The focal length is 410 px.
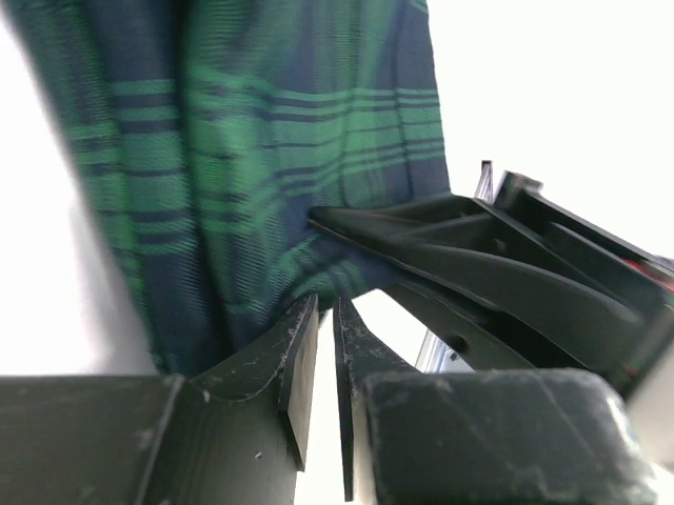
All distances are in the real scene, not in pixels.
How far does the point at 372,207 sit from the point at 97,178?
124 mm

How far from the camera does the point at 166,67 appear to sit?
9.9 centimetres

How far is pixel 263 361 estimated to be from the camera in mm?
88

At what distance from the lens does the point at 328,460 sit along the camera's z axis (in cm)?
23.5

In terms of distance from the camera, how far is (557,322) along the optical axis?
133 mm

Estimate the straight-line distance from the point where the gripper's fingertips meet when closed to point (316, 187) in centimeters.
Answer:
4.8

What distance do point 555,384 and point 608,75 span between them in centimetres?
79.4

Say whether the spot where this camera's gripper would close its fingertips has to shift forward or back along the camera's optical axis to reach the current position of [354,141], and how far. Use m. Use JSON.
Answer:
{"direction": "forward", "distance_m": 0.035}

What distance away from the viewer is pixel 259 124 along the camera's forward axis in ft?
0.418

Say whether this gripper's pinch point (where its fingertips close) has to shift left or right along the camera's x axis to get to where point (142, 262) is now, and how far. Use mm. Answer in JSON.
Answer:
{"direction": "left", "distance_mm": 45}

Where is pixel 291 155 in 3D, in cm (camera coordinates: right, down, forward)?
(-1.8, -3.7, 14.9)

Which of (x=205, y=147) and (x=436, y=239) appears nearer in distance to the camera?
(x=205, y=147)

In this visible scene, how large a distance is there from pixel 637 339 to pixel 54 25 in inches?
6.61

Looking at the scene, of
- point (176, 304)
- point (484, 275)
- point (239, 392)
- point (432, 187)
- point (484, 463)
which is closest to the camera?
point (484, 463)

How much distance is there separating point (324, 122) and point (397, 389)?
141 millimetres

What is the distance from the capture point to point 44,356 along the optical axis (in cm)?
9.2

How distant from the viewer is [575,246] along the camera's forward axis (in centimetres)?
14.4

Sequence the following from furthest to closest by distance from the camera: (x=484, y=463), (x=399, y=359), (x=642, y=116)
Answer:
(x=642, y=116)
(x=399, y=359)
(x=484, y=463)

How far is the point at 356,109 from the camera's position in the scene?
181 millimetres

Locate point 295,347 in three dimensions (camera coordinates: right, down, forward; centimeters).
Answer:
(-1.2, 2.3, 10.7)

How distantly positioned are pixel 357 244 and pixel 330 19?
0.086m

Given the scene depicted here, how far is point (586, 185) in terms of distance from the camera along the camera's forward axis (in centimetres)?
73.3

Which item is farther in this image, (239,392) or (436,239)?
(436,239)

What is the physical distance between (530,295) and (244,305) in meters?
0.094

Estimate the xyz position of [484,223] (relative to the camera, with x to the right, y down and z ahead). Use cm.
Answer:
(6.0, -1.4, 17.0)

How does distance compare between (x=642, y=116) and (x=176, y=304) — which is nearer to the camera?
(x=176, y=304)

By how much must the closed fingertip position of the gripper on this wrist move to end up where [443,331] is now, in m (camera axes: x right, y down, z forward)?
(0.047, 0.013, 0.014)
